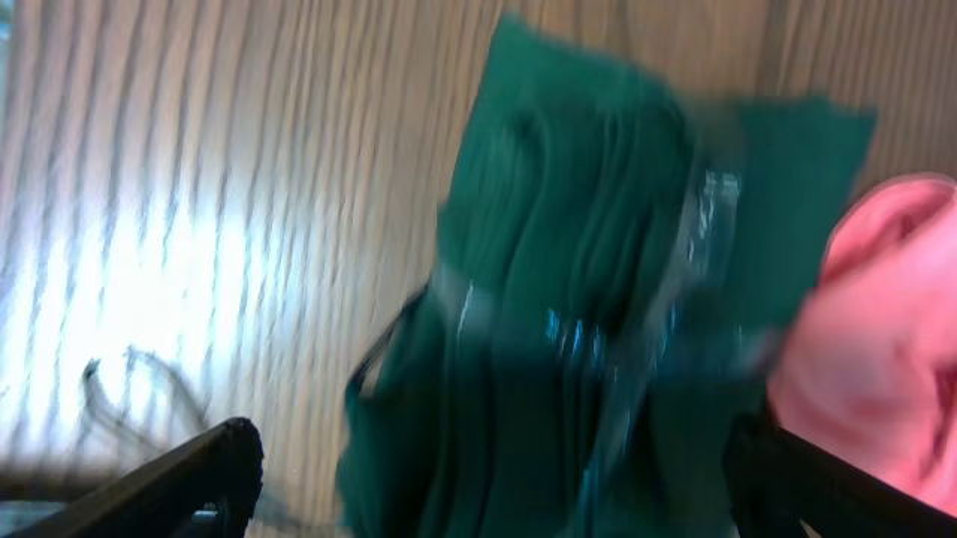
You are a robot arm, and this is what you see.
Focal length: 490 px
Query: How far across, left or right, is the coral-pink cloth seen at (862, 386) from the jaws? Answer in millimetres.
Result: 137 mm to the right
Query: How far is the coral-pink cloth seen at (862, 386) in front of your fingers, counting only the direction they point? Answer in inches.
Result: 2.6 in
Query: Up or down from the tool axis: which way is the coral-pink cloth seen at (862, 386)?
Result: down
